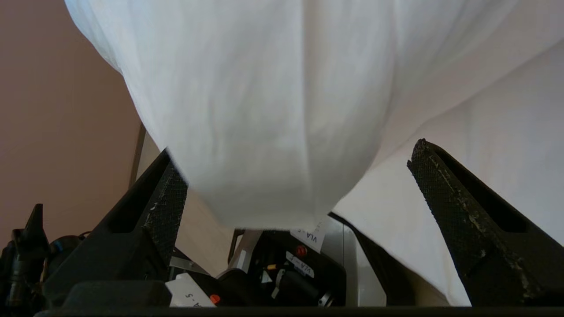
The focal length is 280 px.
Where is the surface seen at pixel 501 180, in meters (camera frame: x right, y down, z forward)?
(0.146, 0.014, 0.189)

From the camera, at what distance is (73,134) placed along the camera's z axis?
1.480 metres

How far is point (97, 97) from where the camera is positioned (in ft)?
4.986

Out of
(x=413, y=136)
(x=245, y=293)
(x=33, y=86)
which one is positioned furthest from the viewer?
(x=33, y=86)

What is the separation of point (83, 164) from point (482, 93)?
1854 millimetres

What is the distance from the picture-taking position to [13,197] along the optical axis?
1.368 metres

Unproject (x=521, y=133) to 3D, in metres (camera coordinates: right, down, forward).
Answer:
(0.152, -0.016, 0.180)

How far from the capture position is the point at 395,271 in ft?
2.043

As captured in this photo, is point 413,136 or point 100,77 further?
point 100,77

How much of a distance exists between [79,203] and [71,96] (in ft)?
2.022

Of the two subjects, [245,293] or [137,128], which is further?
[137,128]

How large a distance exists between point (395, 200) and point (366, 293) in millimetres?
449

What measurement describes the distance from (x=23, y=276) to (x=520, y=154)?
2.518 ft

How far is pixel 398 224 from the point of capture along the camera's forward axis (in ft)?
0.805

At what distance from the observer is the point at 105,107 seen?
1.567 metres

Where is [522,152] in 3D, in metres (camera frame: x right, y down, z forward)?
(0.153, -0.004, 0.180)

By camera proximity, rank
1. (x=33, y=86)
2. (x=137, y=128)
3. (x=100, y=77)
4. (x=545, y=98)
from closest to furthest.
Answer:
(x=545, y=98)
(x=33, y=86)
(x=100, y=77)
(x=137, y=128)

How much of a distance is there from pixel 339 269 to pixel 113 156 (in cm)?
156.0

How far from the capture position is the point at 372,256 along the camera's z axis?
613mm

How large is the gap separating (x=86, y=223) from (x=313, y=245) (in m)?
1.623

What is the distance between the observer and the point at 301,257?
2.341 feet

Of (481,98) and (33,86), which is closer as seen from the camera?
(481,98)

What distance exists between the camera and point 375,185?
0.252 metres
